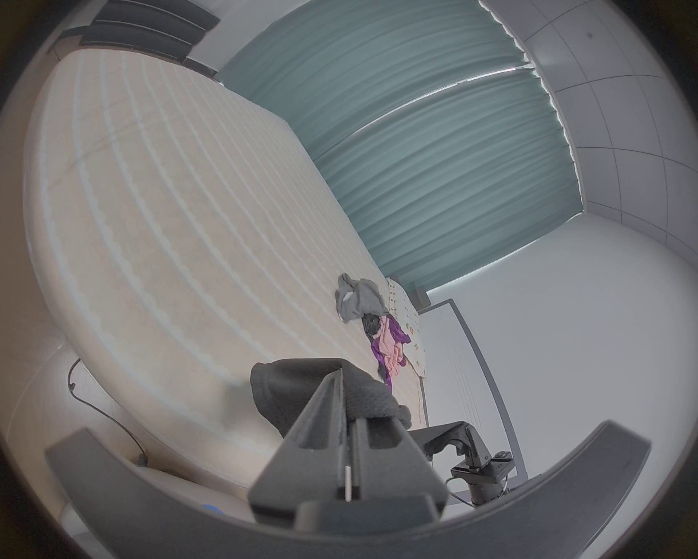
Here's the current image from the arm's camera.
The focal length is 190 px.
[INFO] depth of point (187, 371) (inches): 7.3
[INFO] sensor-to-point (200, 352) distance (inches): 8.4
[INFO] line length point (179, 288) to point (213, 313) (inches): 2.6
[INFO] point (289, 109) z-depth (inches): 51.5
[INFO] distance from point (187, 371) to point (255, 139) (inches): 32.0
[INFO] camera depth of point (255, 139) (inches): 23.6
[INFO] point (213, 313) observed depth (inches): 10.1
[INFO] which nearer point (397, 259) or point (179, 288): point (179, 288)
